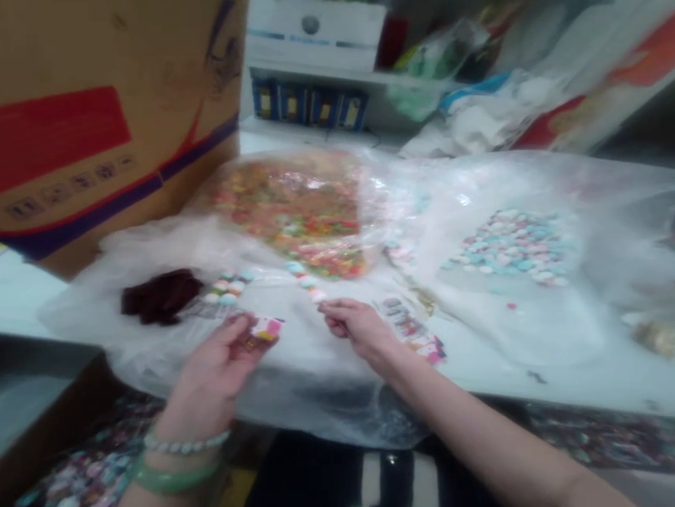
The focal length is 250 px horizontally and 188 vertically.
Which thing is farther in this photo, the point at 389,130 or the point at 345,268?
the point at 389,130

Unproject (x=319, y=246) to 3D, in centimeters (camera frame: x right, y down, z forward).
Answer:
(-4.1, -2.2, 55.6)

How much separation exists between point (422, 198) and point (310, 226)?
0.960 ft

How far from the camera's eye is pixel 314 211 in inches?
26.67

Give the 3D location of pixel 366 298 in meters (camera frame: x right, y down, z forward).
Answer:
(0.057, 0.121, 0.498)

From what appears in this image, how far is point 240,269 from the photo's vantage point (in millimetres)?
494

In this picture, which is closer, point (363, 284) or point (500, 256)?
point (363, 284)

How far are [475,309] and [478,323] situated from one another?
0.040 meters

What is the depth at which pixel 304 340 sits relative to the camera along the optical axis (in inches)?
15.67

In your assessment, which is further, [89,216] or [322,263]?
[322,263]

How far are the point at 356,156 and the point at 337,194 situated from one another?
0.559ft

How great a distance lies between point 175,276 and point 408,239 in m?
0.494

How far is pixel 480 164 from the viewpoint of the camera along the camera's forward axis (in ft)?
2.094

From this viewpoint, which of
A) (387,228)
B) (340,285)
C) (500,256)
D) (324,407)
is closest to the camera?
(324,407)

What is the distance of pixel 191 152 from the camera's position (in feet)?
1.725

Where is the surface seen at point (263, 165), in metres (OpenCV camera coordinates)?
(-0.206, -0.321, 0.661)

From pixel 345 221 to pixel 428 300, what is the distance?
31.5cm

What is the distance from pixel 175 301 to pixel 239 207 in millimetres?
343

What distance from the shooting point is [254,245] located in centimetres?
51.8

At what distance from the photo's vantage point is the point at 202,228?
49.4cm

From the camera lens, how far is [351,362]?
1.204ft

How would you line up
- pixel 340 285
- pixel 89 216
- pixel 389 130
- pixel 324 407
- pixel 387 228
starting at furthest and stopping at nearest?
pixel 389 130 > pixel 387 228 > pixel 340 285 > pixel 89 216 > pixel 324 407

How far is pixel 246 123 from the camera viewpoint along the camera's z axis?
1149 millimetres
